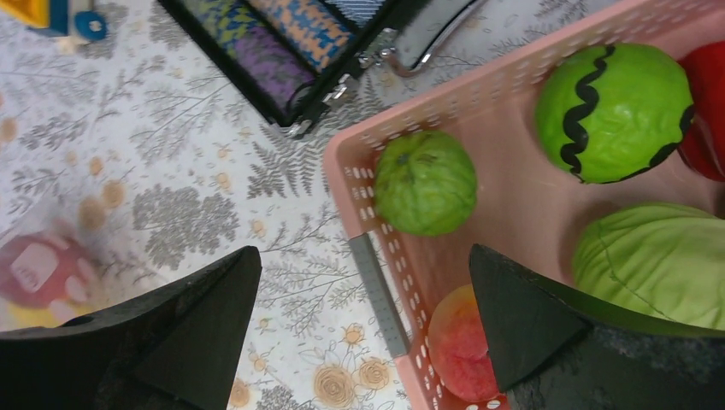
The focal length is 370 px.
If the gripper swept sideways toward the peach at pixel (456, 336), which of its sides, left or right, would the gripper reach first, as seen from the camera? left
Suppose a sheet of paper hides the photo's left half. Would most of the pink basket at pixel (476, 107) be hidden? no
